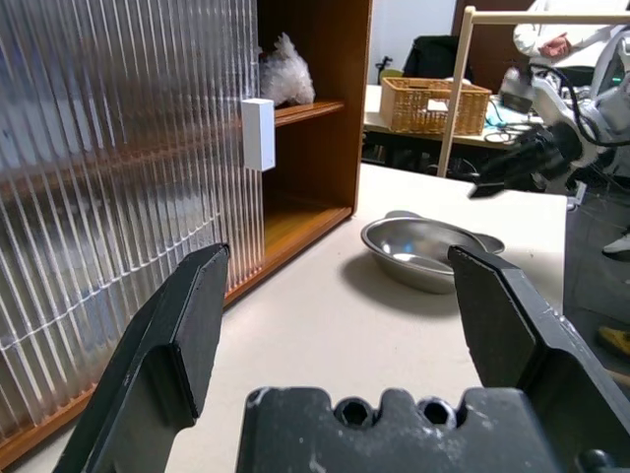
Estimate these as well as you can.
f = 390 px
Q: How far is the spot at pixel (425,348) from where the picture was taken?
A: 33.7 cm
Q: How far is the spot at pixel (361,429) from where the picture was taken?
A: 6.0 cm
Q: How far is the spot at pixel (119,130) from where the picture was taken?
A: 24.1 cm
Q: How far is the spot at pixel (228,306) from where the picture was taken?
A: 38.4 cm
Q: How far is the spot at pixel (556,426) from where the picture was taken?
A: 7.0 cm
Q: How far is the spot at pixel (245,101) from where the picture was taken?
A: 32.1 cm
